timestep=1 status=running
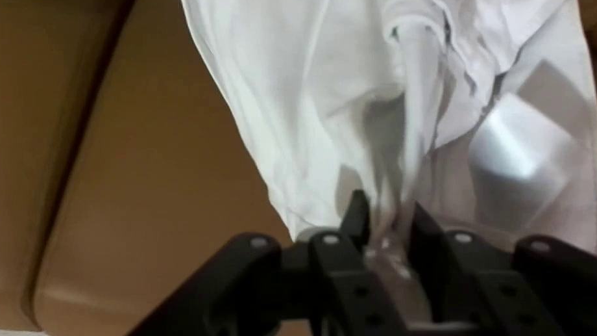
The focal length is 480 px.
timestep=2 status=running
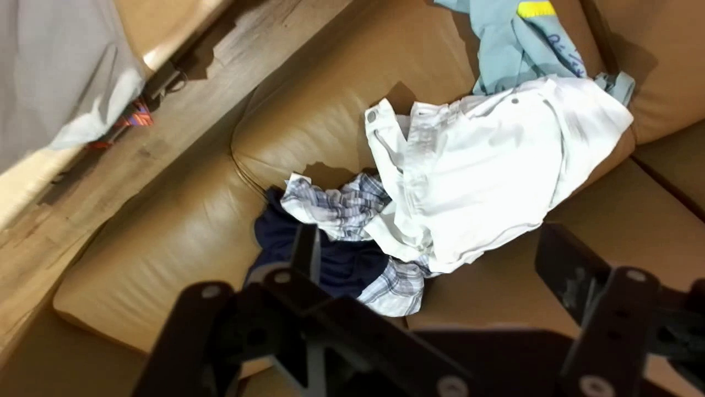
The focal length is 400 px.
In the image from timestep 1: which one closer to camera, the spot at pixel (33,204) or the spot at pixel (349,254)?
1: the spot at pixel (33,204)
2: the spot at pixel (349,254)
2
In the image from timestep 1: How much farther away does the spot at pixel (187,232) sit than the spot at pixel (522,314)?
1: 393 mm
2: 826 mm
1
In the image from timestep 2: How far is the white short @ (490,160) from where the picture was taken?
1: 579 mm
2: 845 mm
1
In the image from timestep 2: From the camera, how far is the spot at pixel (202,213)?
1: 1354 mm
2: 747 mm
2
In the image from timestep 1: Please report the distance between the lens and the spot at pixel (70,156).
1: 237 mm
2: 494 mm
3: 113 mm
2
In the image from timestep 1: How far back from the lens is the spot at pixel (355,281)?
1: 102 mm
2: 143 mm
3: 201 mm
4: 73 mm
1
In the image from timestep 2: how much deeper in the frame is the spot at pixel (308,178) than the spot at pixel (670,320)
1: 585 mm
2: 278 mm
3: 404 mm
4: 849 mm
1
